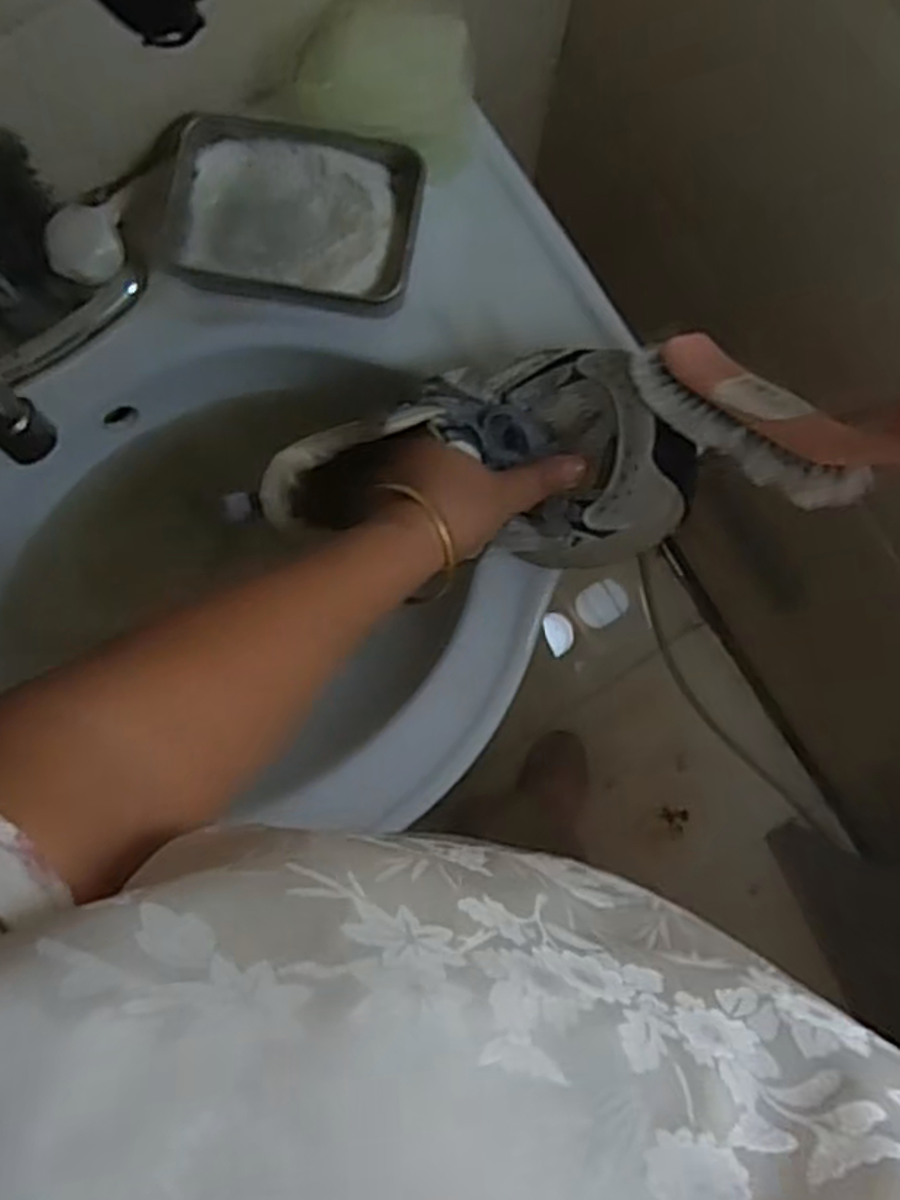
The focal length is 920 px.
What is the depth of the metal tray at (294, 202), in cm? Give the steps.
Opposite edges: (165, 198), (417, 237)
Physical span ≈ 15.4 cm
Span in the image = √((417 − 165)² + (237 − 198)²) = 255 px
Depth = focal length × physical span / span in the image = 920 × 15.4 / 255 = 55.6 cm
